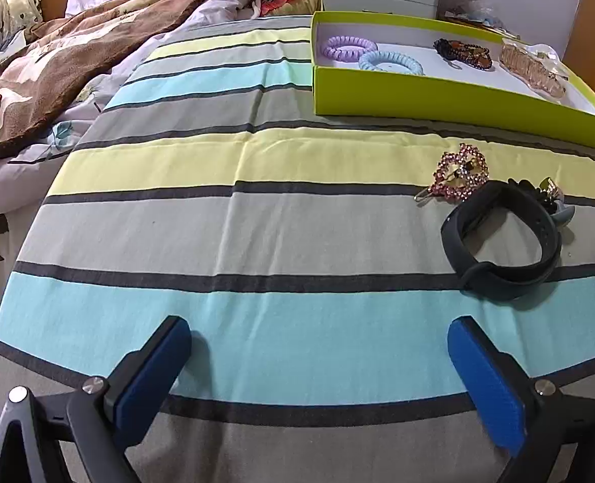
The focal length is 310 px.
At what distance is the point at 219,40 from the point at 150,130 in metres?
0.18

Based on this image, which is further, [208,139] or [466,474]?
[208,139]

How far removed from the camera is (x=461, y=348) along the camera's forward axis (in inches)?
3.72

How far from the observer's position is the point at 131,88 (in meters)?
0.24

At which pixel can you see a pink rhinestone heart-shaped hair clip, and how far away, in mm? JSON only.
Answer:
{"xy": [457, 173], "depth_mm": 144}

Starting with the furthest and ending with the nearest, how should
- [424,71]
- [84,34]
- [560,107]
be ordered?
[84,34]
[424,71]
[560,107]

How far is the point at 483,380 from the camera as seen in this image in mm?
77

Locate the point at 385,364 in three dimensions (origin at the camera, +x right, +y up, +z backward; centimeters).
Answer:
(3.1, -4.5, -10.4)

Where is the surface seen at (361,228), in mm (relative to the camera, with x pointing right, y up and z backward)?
(29, 6, -139)

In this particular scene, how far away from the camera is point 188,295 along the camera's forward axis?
12.4 cm

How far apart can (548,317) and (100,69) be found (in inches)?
25.68

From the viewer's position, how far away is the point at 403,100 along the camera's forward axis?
0.17 m

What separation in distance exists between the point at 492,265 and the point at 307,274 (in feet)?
0.25

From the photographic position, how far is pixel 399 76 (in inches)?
6.18

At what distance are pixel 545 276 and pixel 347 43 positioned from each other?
0.26 metres

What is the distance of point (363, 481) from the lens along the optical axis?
0.08 metres

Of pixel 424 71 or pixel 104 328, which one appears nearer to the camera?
pixel 104 328

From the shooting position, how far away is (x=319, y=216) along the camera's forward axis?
14.3 cm
